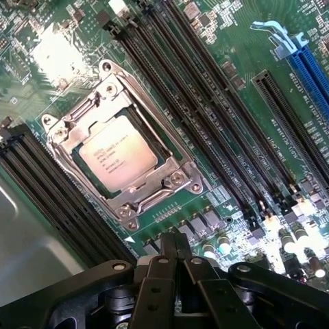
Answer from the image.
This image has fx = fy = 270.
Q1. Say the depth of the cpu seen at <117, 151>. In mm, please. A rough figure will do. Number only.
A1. 174

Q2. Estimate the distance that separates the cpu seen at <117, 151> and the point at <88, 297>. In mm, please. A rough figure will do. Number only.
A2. 100

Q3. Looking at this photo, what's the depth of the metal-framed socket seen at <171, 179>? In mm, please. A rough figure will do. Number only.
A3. 176

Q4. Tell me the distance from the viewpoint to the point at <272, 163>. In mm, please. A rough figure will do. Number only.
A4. 165

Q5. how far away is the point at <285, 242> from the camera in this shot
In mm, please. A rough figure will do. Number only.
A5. 180

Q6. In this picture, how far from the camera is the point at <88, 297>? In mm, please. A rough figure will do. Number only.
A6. 89

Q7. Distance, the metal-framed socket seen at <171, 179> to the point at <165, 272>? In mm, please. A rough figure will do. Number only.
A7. 82

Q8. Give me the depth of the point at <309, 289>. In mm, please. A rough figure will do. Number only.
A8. 90

